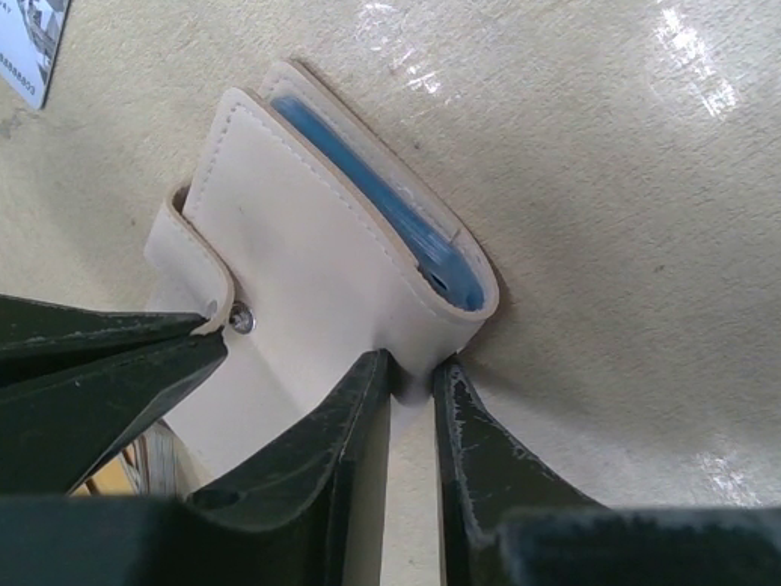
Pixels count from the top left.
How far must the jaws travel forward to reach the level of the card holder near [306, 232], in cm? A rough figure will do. 2
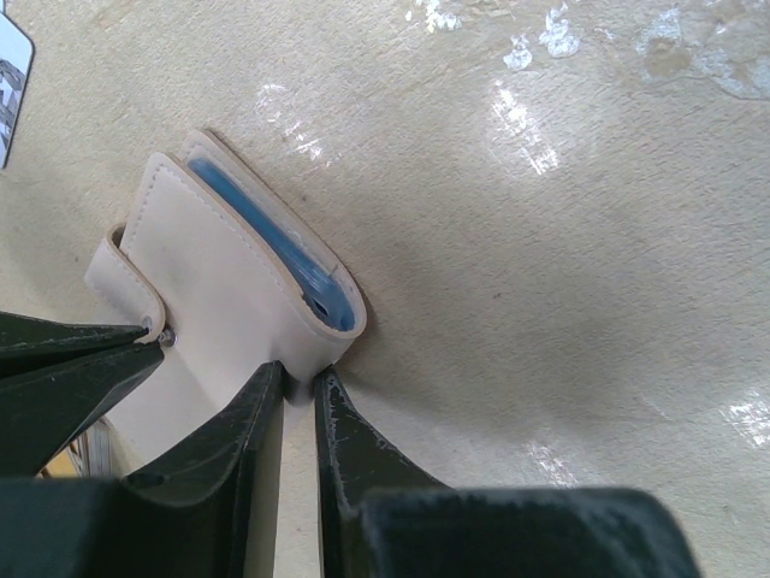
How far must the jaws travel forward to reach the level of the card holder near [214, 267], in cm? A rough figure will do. 2
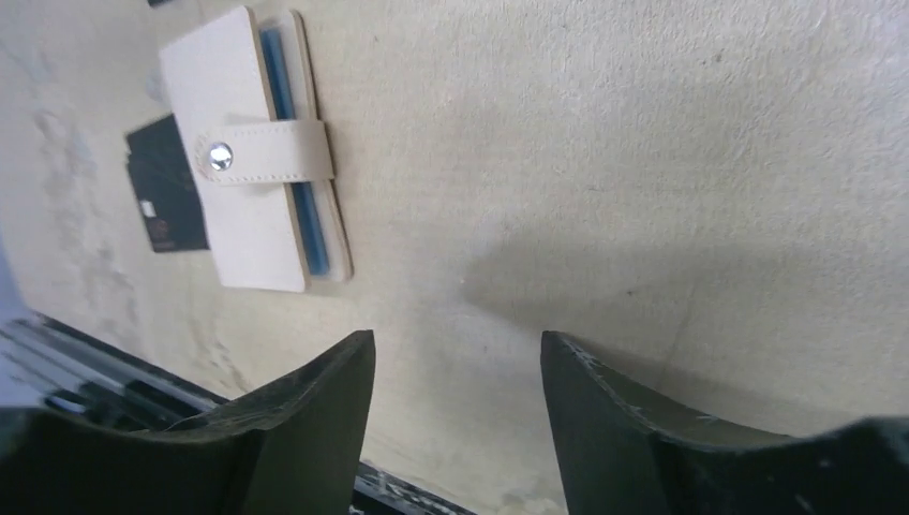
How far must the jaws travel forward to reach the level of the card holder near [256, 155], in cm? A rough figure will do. 6
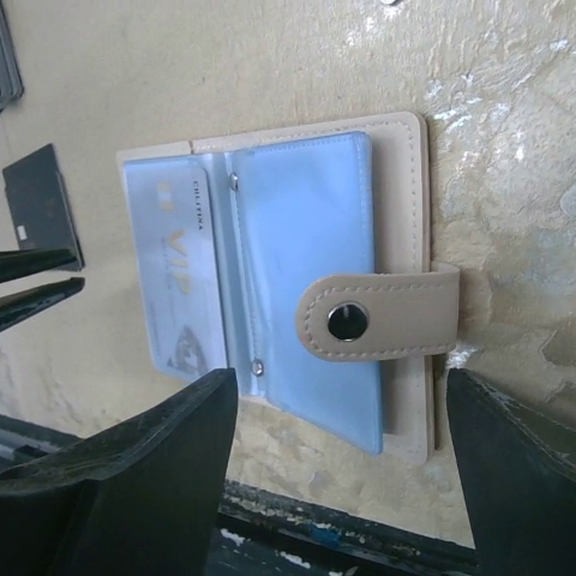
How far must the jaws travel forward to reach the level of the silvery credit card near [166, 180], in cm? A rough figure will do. 9
